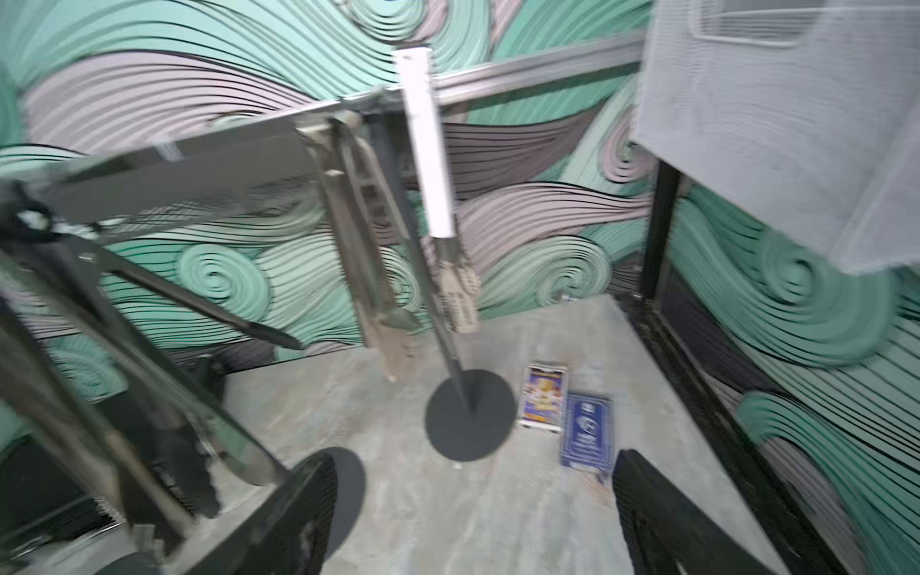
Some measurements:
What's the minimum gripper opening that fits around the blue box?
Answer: 6.1 cm
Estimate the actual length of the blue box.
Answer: 9.4 cm
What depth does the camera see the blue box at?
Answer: 40.8 cm
